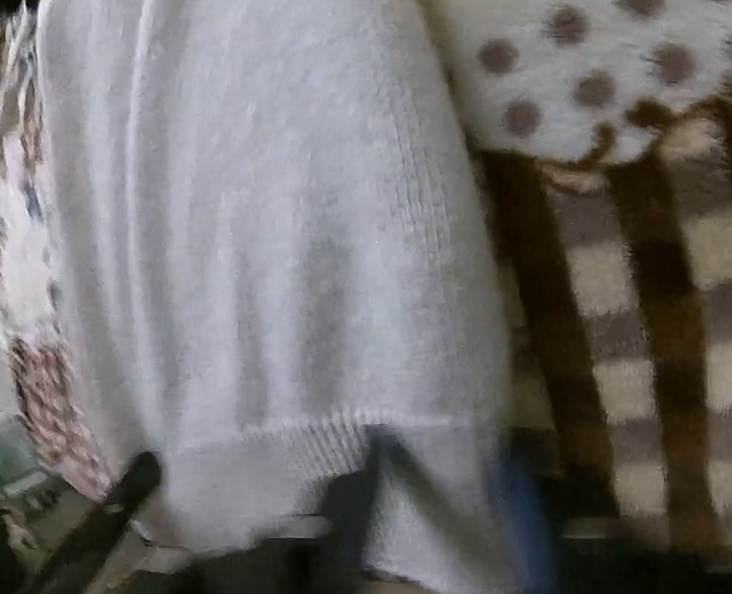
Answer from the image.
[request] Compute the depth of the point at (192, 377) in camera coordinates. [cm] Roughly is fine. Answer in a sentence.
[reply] The camera sees the point at (192, 377) at a depth of 19 cm.
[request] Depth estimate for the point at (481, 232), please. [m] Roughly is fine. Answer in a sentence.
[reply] The camera is separated from the point at (481, 232) by 0.10 m.
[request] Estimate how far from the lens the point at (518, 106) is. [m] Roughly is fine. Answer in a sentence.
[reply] The camera sees the point at (518, 106) at a depth of 0.09 m.
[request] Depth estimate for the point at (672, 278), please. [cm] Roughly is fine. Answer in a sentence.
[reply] The point at (672, 278) appears at a camera distance of 8 cm.
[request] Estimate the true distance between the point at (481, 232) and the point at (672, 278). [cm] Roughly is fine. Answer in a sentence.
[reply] The estimated distance from the point at (672, 278) to the point at (481, 232) is 5 cm.
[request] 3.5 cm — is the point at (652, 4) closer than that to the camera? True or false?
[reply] false
